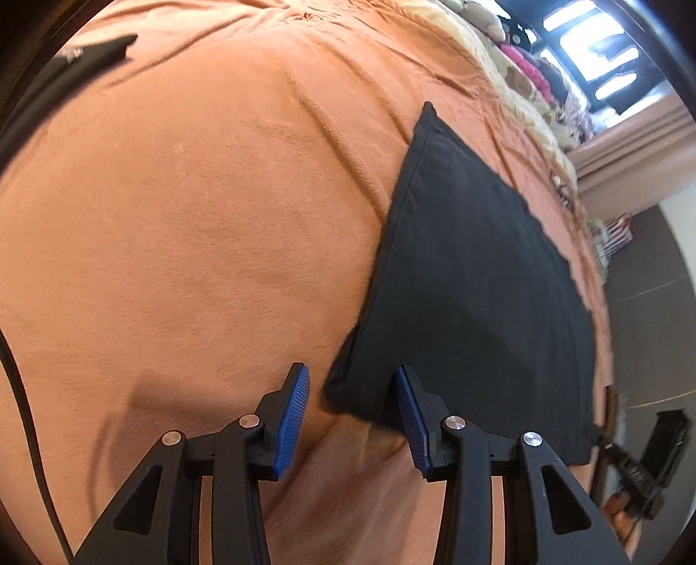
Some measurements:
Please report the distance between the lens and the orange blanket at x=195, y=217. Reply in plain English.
Depth: 104 millimeters.

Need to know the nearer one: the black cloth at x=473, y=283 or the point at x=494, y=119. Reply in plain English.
the black cloth at x=473, y=283

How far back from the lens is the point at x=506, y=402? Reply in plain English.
172 millimeters from the camera.

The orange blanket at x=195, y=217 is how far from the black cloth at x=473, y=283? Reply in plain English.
184 millimeters or so.

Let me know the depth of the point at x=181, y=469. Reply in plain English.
It's 50 millimeters away.

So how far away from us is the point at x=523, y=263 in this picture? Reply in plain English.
The depth is 245 millimeters.

